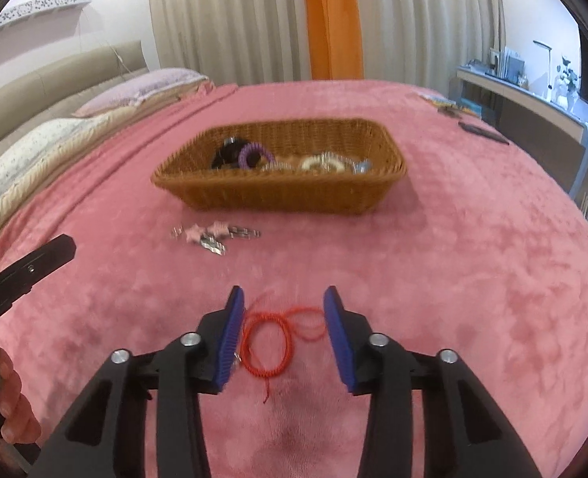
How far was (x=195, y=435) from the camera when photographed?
40 mm

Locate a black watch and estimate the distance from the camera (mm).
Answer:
[226,150], 311 mm

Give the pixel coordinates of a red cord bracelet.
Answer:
[268, 342]

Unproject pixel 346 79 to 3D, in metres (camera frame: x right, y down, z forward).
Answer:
(0.425, -1.260, 1.592)

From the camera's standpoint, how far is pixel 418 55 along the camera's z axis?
4.372ft

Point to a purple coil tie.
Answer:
[252, 156]

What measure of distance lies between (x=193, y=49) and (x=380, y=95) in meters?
1.81

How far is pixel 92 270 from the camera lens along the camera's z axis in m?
0.22

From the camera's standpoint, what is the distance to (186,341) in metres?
0.07

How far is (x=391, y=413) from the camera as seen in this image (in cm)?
4.6

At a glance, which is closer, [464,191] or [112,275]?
[112,275]

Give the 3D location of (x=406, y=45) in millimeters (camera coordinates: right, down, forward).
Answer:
(908, -1512, 1301)

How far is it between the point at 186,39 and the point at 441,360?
96.71 inches

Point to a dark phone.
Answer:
(482, 132)

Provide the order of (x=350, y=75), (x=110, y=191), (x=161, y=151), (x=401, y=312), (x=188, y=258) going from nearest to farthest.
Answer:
(x=401, y=312), (x=188, y=258), (x=110, y=191), (x=161, y=151), (x=350, y=75)

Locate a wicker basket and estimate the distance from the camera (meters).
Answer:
[286,193], 0.239 meters

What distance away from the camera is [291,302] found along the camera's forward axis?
0.604ft

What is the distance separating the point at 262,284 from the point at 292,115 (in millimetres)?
521

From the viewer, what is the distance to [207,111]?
0.78 metres

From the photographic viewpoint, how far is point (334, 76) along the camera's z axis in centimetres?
157.6

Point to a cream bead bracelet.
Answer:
(322,163)

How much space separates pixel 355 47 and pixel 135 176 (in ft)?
6.10

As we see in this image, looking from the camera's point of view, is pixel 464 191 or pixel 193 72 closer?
pixel 464 191
